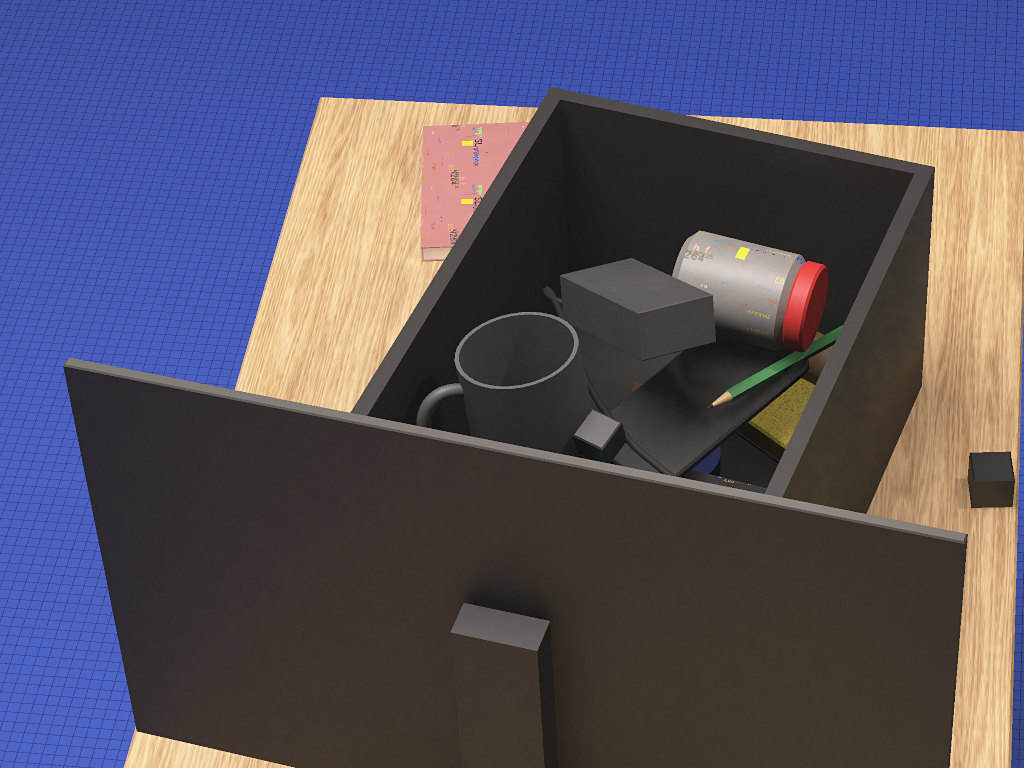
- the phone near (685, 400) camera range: 7.4 ft.
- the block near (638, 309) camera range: 7.1 ft.
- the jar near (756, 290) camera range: 7.3 ft.
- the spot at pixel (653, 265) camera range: 7.9 ft.
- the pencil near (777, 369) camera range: 7.4 ft.
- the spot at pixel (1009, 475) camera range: 7.5 ft.
